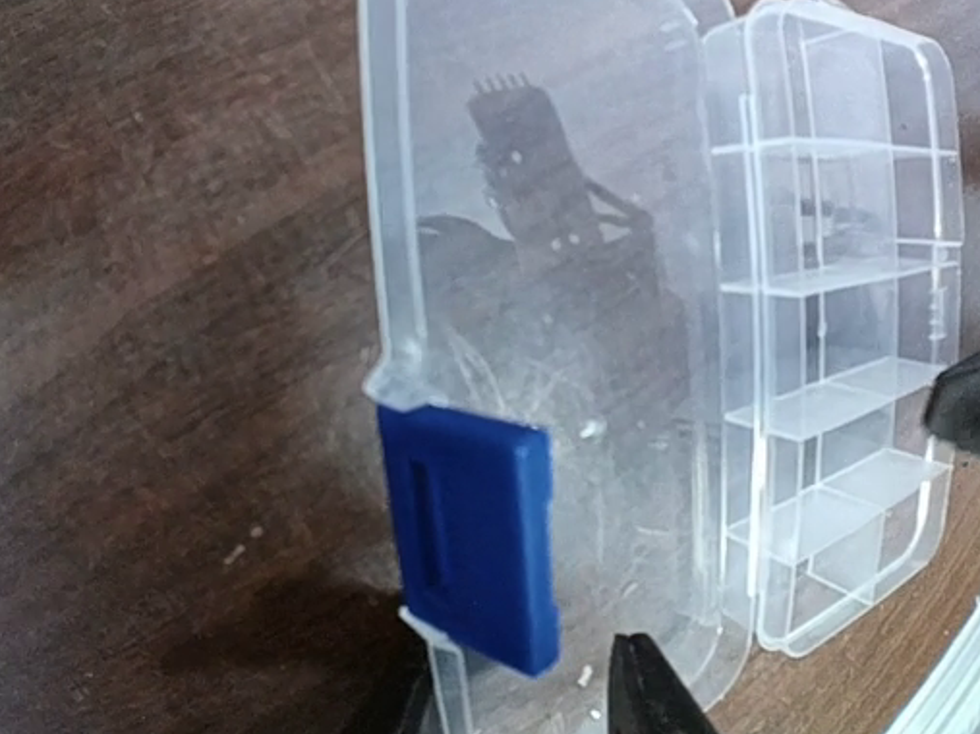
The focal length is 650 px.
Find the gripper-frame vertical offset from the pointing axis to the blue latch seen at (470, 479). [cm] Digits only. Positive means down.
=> -4.9
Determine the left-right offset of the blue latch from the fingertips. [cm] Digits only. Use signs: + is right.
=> -0.6
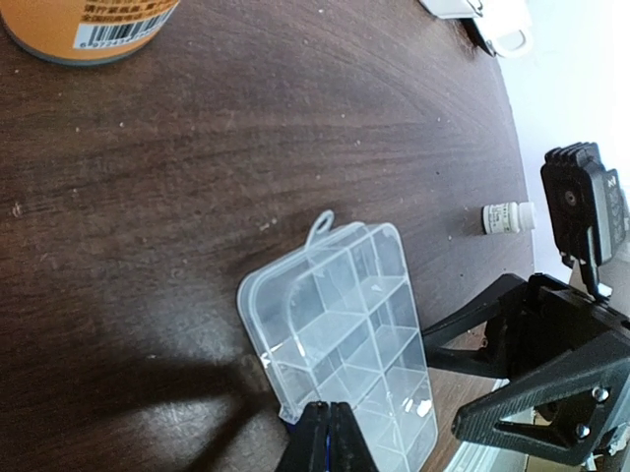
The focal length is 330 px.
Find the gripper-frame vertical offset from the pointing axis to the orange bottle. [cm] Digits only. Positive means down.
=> -10.8
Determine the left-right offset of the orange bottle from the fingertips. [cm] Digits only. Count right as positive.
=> -5.0
